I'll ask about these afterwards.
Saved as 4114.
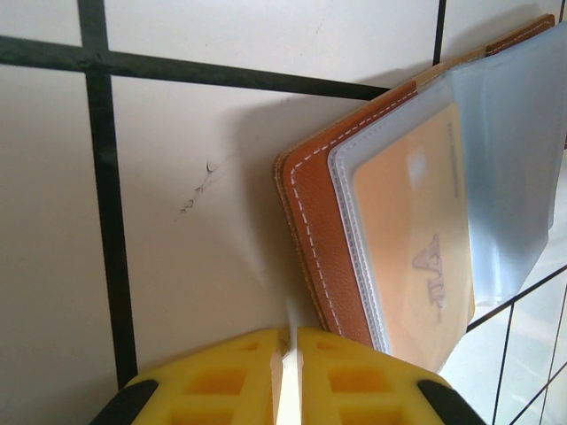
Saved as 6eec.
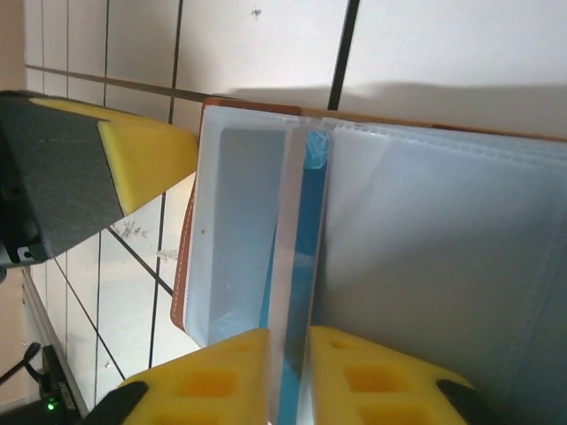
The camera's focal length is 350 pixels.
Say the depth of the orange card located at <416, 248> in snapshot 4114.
10.2 centimetres
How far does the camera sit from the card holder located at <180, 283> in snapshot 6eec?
15.4 centimetres
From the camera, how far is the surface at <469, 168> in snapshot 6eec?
6.5 centimetres
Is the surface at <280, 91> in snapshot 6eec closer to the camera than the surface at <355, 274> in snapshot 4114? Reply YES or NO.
NO
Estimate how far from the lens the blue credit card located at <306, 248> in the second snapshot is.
9.1 centimetres
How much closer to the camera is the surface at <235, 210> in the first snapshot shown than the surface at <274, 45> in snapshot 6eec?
3.8 centimetres
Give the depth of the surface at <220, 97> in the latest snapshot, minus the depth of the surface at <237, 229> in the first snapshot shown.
6.1 centimetres
